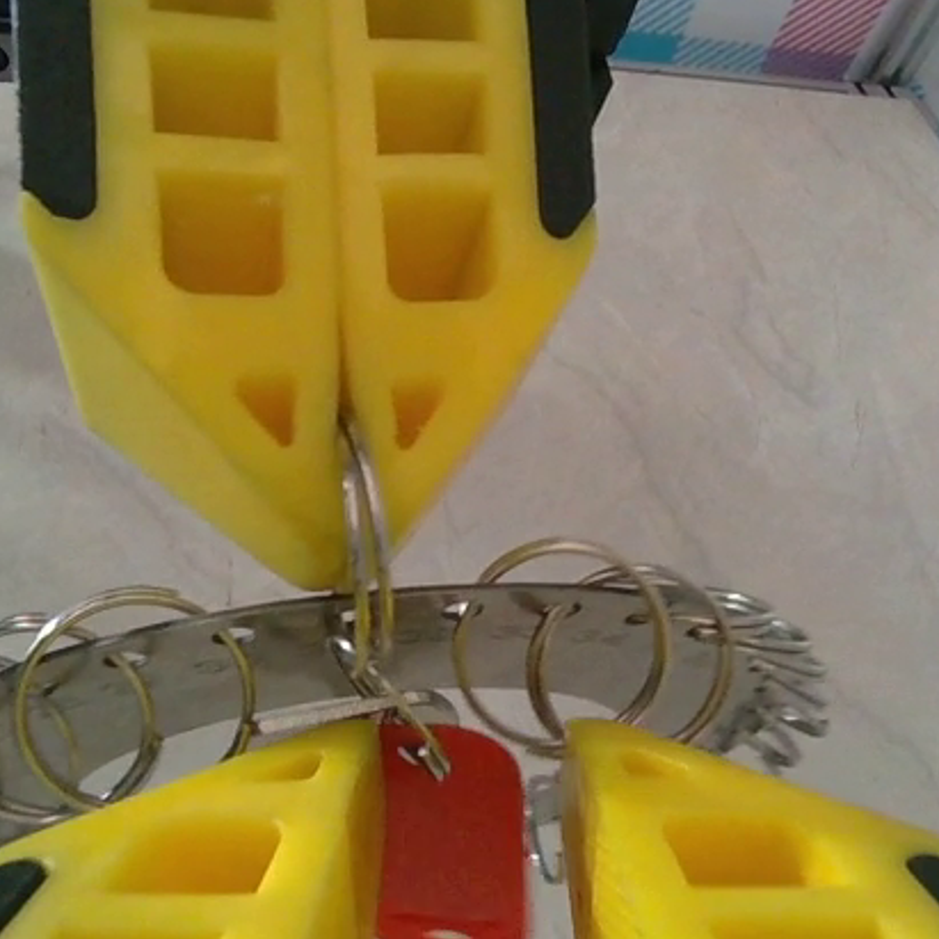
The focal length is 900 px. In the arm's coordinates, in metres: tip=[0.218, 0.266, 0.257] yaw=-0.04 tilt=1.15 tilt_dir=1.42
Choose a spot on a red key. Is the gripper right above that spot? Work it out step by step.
Red key: at (448, 867)
Where the gripper would land: (467, 778)
Error right in the picture ~ -0.001 m
Error up in the picture ~ -0.008 m
Picture right, in the arm's axes = (cos(yaw), sin(yaw)) = (cos(-0.04), sin(-0.04)) = (0.999, -0.040)
Picture up, in the arm's axes = (-sin(yaw), cos(yaw)) = (0.040, 0.999)
Move = error right * picture right + error up * picture up = -0.001 * (0.999, -0.040) + (-0.008) * (0.040, 0.999) = (-0.001, -0.008) m
Target = tip + move = (0.218, 0.266) + (-0.001, -0.008) = (0.217, 0.258) m
Length of the move = sqrt((-0.001)**2 + (-0.008)**2) = 0.008 m
Lined up (within 0.02 m)? 0.008 < 0.02, so yes
